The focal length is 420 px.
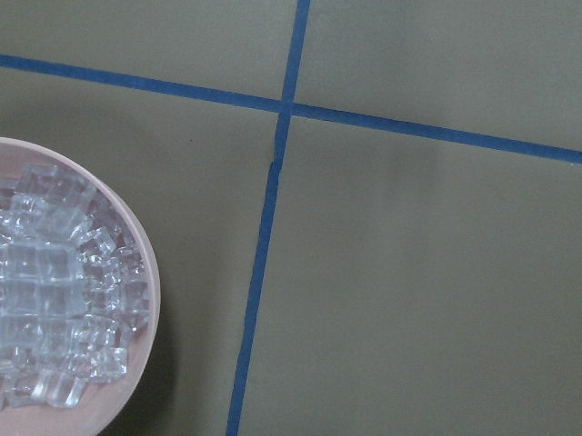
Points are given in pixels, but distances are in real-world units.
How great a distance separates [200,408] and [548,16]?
17.08 inches

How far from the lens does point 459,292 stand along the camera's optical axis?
0.35 metres

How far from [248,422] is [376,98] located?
0.29 m

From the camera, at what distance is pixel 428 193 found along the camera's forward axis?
0.35m

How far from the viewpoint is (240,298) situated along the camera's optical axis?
347mm

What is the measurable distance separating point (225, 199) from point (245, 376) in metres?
0.15

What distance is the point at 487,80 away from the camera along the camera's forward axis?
34.6 centimetres

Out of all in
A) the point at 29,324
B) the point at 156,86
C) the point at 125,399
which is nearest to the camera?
the point at 125,399

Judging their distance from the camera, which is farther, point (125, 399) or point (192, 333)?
point (192, 333)

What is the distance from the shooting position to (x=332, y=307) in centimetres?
34.9

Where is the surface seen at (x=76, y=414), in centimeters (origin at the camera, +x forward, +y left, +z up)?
(28.9, 14.9, -13.7)

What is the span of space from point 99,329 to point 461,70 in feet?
1.12

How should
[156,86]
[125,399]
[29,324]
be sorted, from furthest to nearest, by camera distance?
[156,86]
[29,324]
[125,399]

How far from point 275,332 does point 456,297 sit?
0.504ft

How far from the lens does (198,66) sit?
341 millimetres

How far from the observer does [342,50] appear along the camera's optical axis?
0.34 meters

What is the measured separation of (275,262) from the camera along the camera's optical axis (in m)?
0.35

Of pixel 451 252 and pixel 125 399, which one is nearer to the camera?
pixel 125 399

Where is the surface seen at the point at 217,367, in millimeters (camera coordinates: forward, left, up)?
(348, 62, -125)

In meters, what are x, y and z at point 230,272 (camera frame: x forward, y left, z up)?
(0.346, 0.051, -0.047)

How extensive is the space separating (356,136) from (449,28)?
0.12 meters

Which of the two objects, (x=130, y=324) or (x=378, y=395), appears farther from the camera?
(x=378, y=395)

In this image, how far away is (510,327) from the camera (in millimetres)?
352
